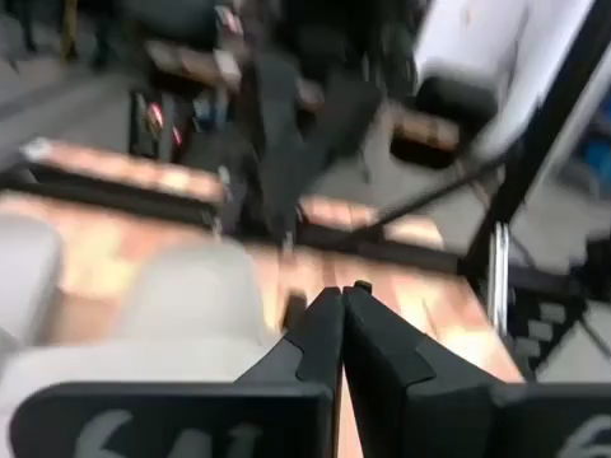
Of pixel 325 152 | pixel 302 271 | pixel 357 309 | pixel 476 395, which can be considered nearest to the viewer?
pixel 476 395

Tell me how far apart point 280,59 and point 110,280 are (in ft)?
1.359

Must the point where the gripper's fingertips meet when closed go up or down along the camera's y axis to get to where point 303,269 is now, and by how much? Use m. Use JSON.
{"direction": "down", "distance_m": 0.043}

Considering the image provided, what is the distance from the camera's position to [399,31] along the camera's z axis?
198 millimetres

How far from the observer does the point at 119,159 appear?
0.802 meters

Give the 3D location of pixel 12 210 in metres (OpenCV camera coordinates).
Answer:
(-0.425, -0.027, 0.592)

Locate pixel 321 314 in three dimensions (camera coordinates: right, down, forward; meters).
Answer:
(0.003, 0.018, 0.084)

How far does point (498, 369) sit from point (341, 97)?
0.480 meters

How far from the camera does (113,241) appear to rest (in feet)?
1.944

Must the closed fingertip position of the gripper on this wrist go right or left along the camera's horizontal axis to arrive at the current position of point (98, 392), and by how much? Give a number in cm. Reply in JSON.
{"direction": "left", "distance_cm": 2.7}

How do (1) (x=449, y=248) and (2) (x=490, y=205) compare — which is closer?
(2) (x=490, y=205)

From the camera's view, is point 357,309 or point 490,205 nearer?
point 357,309

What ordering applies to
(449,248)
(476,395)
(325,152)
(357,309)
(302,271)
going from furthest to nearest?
(449,248) → (302,271) → (325,152) → (357,309) → (476,395)

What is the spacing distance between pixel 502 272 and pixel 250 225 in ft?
1.359

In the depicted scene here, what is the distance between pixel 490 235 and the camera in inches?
26.78

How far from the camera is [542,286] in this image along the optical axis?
2.426ft

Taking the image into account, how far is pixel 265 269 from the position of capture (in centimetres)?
62.0

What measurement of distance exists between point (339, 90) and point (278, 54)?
37 millimetres

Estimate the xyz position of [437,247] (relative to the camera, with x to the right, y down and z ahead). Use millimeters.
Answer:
(252, 35, 787)

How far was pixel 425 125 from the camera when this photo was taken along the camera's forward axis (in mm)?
217

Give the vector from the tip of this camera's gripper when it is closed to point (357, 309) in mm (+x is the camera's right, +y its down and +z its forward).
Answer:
(0, -3, -22)

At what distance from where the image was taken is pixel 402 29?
0.648 ft

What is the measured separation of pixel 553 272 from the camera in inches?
31.16

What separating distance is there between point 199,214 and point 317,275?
8.89 inches

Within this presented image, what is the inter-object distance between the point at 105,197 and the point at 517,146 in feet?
2.095

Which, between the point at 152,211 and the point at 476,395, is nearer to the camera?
the point at 476,395

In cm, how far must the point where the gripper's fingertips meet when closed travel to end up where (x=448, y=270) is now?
66.0
